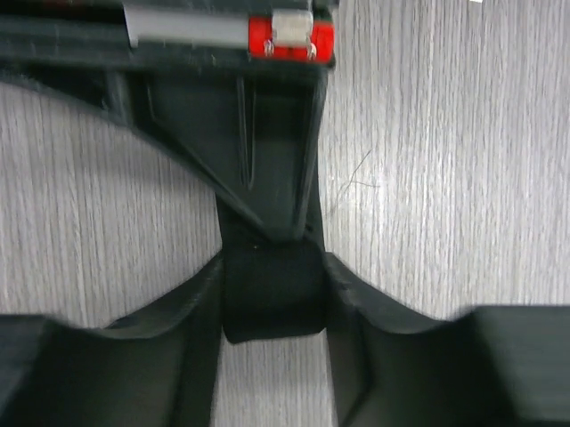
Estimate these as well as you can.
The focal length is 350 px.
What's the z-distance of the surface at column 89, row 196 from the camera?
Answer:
approx. 16.3 cm
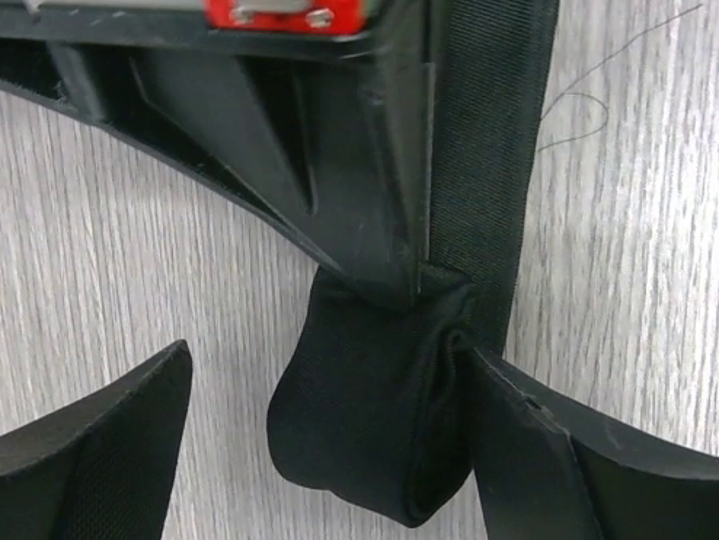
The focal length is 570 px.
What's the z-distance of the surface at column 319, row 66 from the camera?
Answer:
approx. 9.7 cm
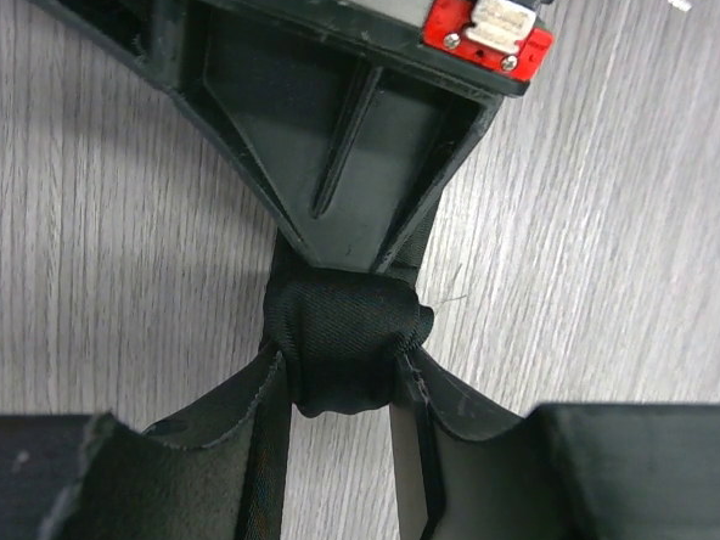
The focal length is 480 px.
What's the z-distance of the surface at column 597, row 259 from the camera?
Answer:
approx. 17.4 cm
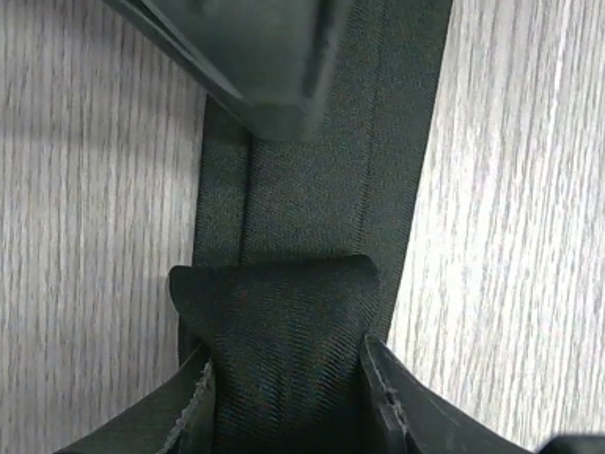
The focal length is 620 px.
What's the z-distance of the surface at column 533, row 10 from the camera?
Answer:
approx. 16.8 cm
